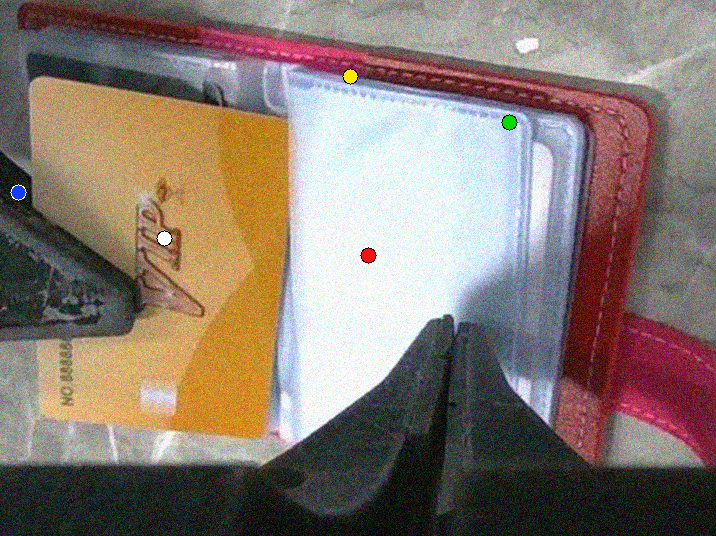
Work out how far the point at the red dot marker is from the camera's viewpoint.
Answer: about 6.3 inches
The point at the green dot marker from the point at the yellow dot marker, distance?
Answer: about 1.4 inches
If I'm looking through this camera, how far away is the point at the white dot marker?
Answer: about 7.0 inches
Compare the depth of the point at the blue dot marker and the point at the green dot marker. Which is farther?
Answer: the point at the blue dot marker
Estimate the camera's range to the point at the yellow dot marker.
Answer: about 6.0 inches
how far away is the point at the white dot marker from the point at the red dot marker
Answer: about 1.9 inches
